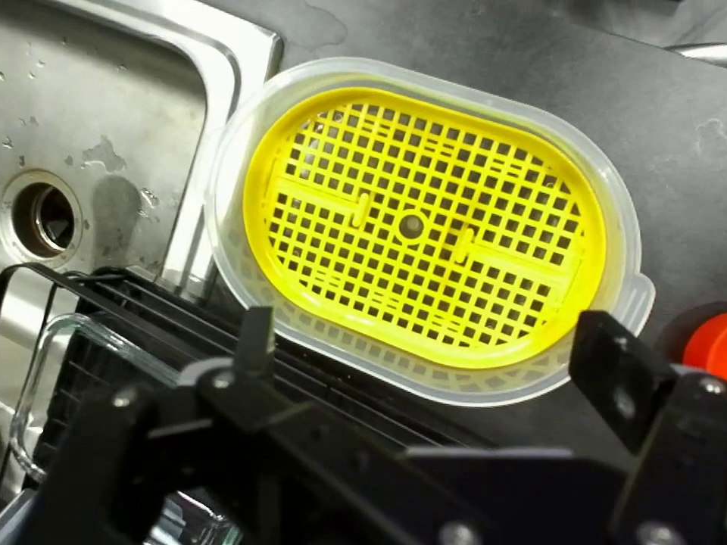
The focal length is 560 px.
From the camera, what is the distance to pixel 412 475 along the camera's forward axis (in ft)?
0.26

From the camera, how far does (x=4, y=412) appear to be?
485mm

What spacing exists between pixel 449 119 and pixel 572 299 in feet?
0.45

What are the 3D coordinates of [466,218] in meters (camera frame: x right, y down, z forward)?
(0.066, -0.035, 0.368)

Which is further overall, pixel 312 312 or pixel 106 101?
pixel 106 101

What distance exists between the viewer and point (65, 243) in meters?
0.61

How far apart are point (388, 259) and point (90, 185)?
377mm

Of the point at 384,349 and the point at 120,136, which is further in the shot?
the point at 120,136

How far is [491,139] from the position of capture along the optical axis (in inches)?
14.14

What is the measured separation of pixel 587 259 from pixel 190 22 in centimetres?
32.1

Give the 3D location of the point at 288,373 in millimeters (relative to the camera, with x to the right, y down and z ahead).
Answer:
(-53, 70, 384)

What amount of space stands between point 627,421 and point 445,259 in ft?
0.81

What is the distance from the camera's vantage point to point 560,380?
324 mm

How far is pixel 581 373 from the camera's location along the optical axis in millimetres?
160

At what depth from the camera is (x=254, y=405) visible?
105 millimetres

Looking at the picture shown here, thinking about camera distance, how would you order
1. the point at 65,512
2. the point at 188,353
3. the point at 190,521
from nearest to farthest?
the point at 65,512 < the point at 188,353 < the point at 190,521

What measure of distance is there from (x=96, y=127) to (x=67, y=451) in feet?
1.84

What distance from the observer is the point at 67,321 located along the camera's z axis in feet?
1.16

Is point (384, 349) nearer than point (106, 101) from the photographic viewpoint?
Yes

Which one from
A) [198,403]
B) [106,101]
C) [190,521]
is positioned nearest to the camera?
[198,403]

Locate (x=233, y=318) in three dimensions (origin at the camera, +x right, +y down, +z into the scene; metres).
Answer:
(-0.100, 0.035, 0.423)

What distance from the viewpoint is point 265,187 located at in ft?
1.26

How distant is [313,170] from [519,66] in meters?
0.15
